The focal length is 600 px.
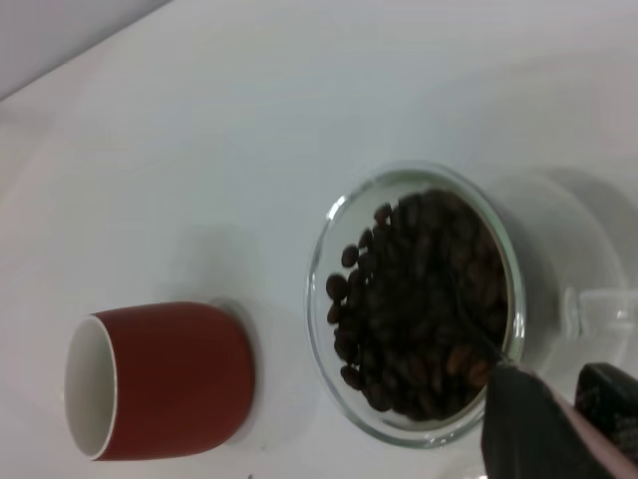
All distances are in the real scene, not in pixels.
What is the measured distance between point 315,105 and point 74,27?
337 mm

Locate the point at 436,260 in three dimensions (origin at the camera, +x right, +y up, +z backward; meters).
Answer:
(0.039, -0.005, -0.192)

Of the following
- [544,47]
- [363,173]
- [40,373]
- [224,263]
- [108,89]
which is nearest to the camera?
[544,47]

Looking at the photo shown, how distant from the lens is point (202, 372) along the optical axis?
1.125ft

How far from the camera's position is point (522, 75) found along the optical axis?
0.248 meters

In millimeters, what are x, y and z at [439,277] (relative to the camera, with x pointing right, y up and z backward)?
(39, -10, -191)

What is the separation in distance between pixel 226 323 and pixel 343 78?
16.2cm

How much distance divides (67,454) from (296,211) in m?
0.405

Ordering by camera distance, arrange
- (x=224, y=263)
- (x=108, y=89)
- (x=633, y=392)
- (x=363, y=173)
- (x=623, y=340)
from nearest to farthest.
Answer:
1. (x=633, y=392)
2. (x=623, y=340)
3. (x=363, y=173)
4. (x=224, y=263)
5. (x=108, y=89)

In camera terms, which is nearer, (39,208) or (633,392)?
(633,392)

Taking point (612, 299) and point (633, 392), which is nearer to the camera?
point (633, 392)

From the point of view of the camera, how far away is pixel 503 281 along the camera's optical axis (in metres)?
0.171

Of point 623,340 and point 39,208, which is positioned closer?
point 623,340

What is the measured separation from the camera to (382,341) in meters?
0.202

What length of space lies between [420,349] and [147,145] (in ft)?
1.210

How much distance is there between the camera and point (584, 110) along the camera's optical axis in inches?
8.99

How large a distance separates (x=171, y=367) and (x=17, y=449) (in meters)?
0.501

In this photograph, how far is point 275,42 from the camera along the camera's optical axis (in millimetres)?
374

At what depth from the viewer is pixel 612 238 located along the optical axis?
8.59 inches

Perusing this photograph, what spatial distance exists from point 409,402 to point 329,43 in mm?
220

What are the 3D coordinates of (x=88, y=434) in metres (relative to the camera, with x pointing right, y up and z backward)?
(-0.129, -0.109, -0.351)

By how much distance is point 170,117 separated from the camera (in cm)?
47.0

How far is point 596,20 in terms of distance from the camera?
0.227m
